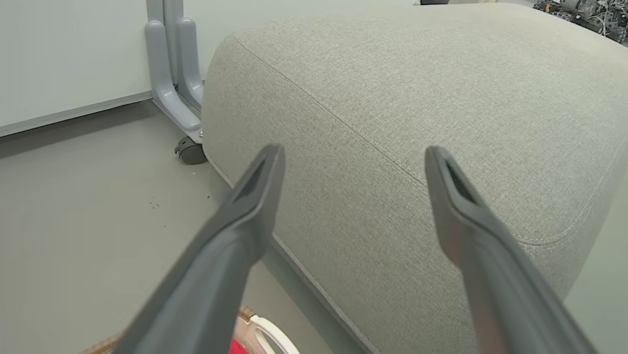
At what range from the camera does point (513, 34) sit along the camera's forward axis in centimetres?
62.9

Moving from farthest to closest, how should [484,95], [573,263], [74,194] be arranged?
[74,194] > [484,95] > [573,263]

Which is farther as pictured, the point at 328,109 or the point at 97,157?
the point at 97,157

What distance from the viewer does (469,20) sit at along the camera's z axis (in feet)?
2.152

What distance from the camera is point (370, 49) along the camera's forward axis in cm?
46.4

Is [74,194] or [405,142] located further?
[74,194]

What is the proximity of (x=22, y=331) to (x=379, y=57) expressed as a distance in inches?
23.16

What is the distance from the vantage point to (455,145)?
0.343 meters

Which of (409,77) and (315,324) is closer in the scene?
(409,77)

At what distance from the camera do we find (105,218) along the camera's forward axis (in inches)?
24.80

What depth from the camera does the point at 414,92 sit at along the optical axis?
1.308 ft

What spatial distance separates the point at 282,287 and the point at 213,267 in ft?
1.761

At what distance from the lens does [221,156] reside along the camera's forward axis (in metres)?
0.558

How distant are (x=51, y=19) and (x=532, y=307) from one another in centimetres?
76.9

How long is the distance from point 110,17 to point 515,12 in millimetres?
933

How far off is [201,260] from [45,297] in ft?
1.930

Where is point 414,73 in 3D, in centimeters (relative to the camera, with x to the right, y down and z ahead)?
(12.8, -13.1, 42.7)

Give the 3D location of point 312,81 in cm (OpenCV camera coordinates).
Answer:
(-0.1, -11.6, 41.8)

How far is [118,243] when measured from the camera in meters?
0.600

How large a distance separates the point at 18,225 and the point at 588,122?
87.0 centimetres

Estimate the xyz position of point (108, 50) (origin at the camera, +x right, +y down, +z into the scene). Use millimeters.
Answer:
(-397, -244, 681)

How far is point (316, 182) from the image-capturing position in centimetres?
39.7

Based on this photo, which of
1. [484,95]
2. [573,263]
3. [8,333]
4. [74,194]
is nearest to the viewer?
[573,263]
